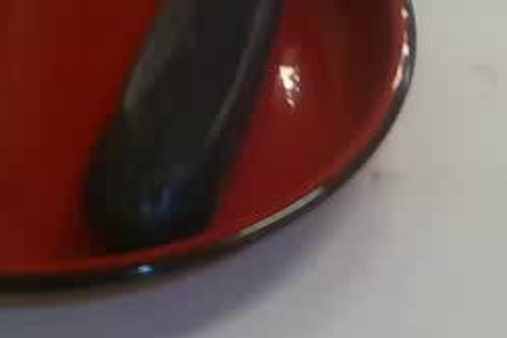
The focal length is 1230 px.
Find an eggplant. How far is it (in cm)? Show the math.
Position in the image: (167, 145)
Endpoints: (152, 23), (267, 66)
Apparent size = sqrt((267 - 152)^2 + (66 - 23)^2) = 123 px
Real size ≈ 3.9 cm
Depth = focal length * real size / apparent size = 1230 * 3.9 / 123 = 39.0 cm
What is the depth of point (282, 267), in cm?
40.1
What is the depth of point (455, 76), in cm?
47.2
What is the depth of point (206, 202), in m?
0.382
